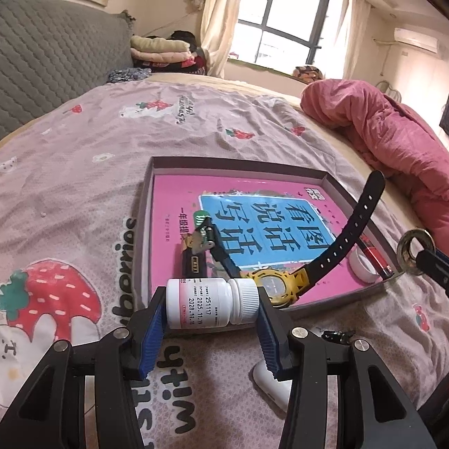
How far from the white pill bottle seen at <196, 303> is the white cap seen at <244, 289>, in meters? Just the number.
0.024

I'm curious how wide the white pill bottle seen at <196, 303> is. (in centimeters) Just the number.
2.4

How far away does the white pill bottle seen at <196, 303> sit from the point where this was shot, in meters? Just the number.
0.095

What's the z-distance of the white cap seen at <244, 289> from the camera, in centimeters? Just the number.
10.1

